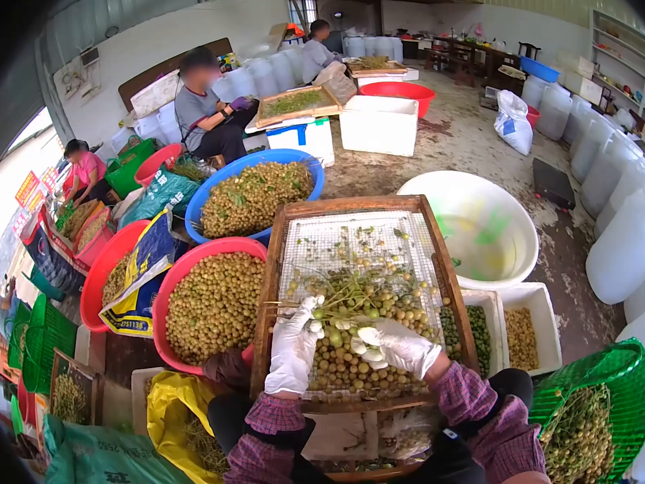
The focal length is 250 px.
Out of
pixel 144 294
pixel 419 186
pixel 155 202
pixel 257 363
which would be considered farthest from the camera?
pixel 155 202

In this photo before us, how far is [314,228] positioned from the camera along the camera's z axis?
67.3 cm

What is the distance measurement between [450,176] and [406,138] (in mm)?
379

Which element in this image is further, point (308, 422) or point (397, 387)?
point (397, 387)

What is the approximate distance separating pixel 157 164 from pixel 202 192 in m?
0.549

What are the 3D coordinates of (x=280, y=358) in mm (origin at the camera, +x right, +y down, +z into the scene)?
(-58, 153, 303)

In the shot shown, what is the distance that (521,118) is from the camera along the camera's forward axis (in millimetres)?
912

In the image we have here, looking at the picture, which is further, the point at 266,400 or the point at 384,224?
the point at 384,224

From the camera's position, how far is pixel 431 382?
0.294 metres

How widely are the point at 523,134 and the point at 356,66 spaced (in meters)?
1.378

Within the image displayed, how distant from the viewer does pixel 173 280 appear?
730 millimetres

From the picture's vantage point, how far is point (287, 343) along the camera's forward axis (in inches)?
12.25

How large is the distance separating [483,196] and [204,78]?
155.3cm

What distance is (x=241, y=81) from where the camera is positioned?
1.863 metres

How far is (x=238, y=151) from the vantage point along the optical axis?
116.5 cm

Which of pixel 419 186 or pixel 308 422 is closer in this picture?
pixel 308 422

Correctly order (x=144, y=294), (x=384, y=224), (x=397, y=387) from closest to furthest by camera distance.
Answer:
(x=397, y=387)
(x=384, y=224)
(x=144, y=294)

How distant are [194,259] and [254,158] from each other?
1.697 ft

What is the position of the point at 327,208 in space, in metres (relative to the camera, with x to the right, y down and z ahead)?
(0.015, -0.091, 0.688)

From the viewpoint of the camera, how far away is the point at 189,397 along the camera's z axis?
44.6cm

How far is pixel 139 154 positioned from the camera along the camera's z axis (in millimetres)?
1660

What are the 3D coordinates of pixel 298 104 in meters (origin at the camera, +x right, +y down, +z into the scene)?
(-0.138, -0.730, 1.177)

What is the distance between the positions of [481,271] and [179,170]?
1507mm
